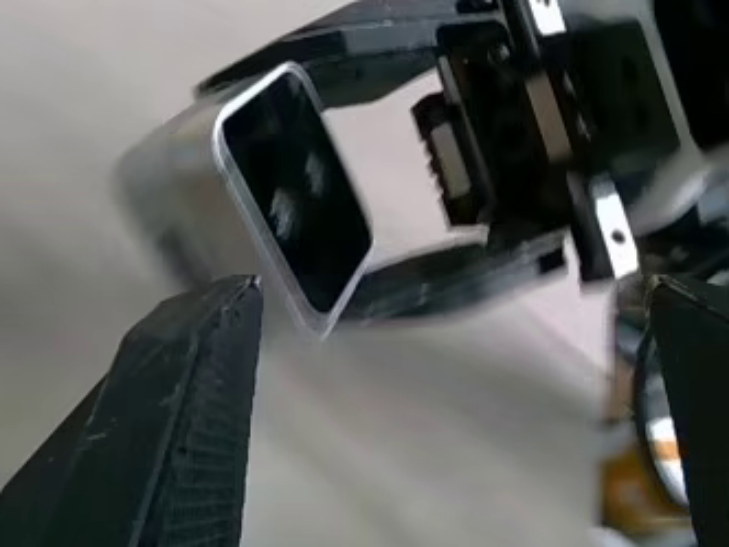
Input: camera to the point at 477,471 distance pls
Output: roughly 0.323 m
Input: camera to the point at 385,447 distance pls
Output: roughly 0.299 m
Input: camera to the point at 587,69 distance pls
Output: roughly 0.194 m
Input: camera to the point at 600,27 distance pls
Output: roughly 0.192 m
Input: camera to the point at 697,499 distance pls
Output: roughly 0.092 m
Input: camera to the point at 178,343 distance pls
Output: roughly 0.079 m
